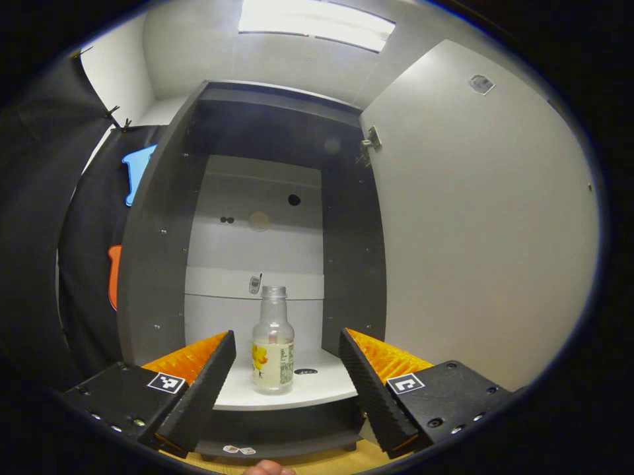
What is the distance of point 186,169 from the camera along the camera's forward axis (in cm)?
30.9

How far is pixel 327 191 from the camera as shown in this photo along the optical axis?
537mm

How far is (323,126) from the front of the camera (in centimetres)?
37.1

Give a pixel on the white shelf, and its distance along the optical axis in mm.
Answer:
(310, 392), 232 mm

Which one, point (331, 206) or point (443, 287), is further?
point (331, 206)

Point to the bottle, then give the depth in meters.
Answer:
(272, 343), 0.235 meters

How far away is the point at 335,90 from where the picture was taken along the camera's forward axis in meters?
1.22

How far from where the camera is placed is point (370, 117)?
338 millimetres

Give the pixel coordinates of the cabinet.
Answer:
[157,251]

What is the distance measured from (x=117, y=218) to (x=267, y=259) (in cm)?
57.0

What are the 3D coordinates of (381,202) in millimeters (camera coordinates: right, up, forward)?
(103, 63, 321)

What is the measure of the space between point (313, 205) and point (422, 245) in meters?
0.36

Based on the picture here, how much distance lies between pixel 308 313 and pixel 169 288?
0.32m

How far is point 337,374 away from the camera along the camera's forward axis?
1.010 ft

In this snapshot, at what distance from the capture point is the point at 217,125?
0.34 metres

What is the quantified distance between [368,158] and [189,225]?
1.317ft

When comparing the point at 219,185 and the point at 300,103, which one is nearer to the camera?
the point at 300,103

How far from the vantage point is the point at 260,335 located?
240 mm

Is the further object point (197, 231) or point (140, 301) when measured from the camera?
point (197, 231)

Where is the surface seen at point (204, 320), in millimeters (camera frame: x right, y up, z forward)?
(-243, -209, 384)
